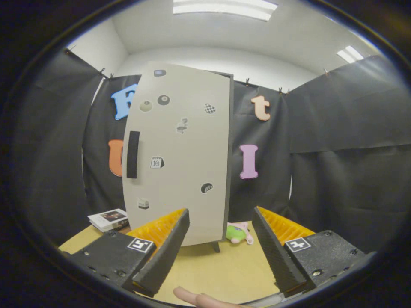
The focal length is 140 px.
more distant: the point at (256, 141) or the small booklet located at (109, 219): The point at (256, 141)
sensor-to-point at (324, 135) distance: 76 cm
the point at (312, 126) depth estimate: 88 cm
